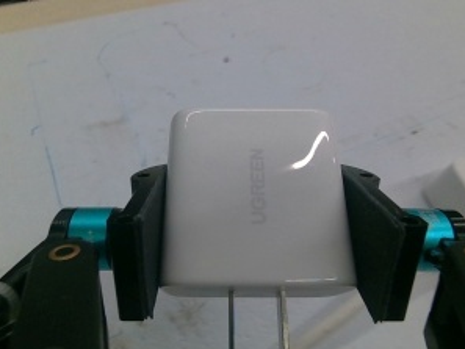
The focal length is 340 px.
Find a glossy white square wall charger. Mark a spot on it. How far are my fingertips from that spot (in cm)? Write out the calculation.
Where the fingertips would meet: at (249, 210), depth ≈ 11.4 cm
Glossy white square wall charger: at (255, 230), depth ≈ 9.2 cm
Ahead = object depth − fingertip depth = 9.2 − 11.4 = -2.2 cm
Right of the fingertips ≈ 0.0 cm
Down from the fingertips ≈ 0.4 cm
Distance = √(ahead² + right² + down²) = √((-2.2)² + 0.0² + 0.4²) = 2.2 cm
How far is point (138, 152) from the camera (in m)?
0.216
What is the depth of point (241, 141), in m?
0.106
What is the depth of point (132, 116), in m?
0.233
